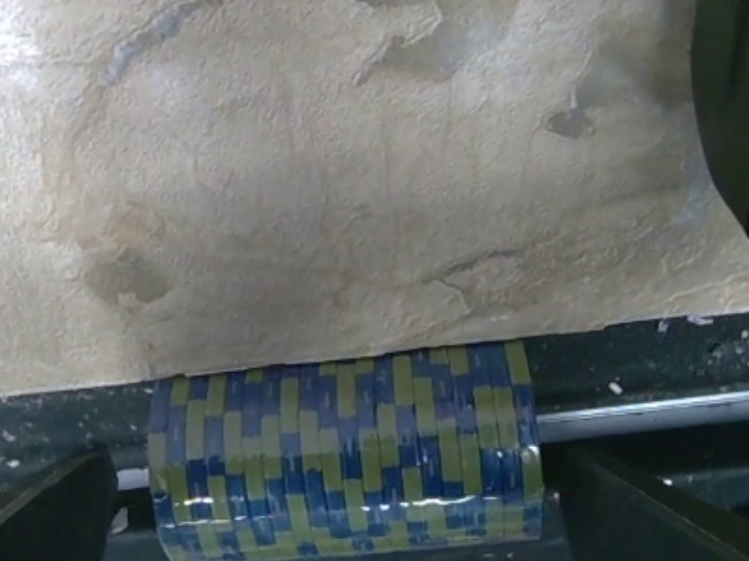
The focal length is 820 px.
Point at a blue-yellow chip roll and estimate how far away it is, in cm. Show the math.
Location: (365, 456)
Opposite edges: (150, 475), (535, 438)
Size in pixels = √((535 − 150)² + (475 − 438)²) = 387 px
Actual size ≈ 6.7 cm
Distance from the camera = focal length × actual size ÷ size in pixels = 820 × 6.7 ÷ 387 = 14.2 cm
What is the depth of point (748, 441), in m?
0.165
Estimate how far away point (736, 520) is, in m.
0.099
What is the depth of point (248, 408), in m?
0.144
